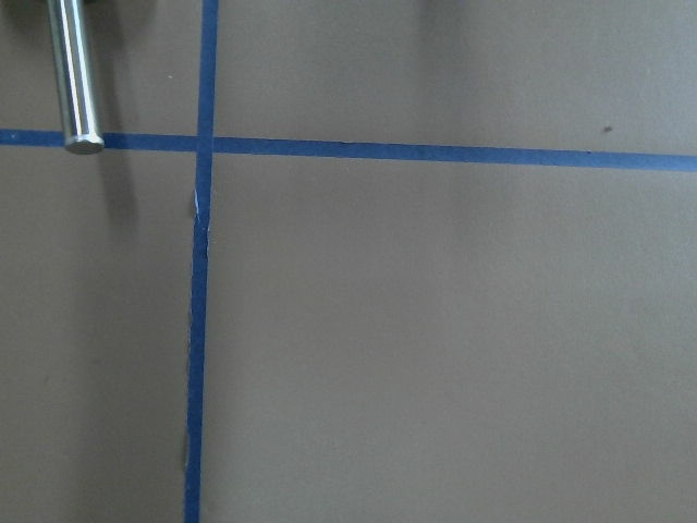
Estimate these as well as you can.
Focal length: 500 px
Depth reading at the scoop handle at <74, 72>, in cm? 26.4 cm
Tell me the distance between the camera and pixel <371, 94>. (Unit: cm) 32.6 cm
For this image, determine the depth of pixel <536, 340>. (Unit: cm) 32.9 cm
please estimate depth for pixel <510, 70>
(Unit: cm) 33.1 cm
How far away does pixel <425, 422> sit from the point where this was shot, in cm? 32.5 cm
I'd like the distance from the camera to pixel <520, 268>. (Unit: cm) 32.9 cm
Please compute the straight-line distance between pixel <450, 111> and the scoop handle at <74, 72>. (Unit: cm) 22.0 cm
Is pixel <457, 337> nearer than 56 cm to the camera or not? Return a boolean. true
